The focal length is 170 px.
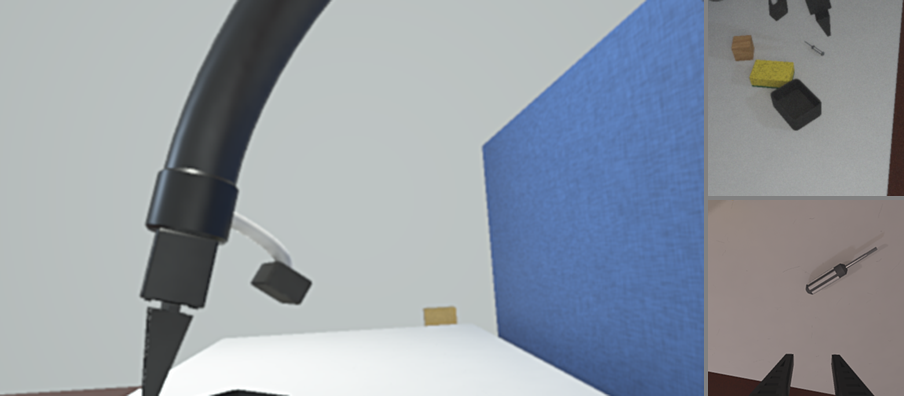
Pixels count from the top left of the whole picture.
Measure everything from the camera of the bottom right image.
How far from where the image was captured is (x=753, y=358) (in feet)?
0.827

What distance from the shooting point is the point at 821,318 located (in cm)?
20.7

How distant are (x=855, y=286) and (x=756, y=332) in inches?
5.30

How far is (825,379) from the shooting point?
281 mm

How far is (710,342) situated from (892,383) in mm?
292

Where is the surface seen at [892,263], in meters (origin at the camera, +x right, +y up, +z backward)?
(0.084, 0.034, -0.166)

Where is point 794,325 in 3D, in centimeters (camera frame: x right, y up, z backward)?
(-1.4, -3.4, -21.4)

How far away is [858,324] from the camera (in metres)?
0.213

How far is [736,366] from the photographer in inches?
10.35

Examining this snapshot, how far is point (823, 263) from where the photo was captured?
168 mm

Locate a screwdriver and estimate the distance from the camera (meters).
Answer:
[832, 275], 0.161 meters

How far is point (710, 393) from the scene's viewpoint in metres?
1.795

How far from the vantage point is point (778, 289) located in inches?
7.30
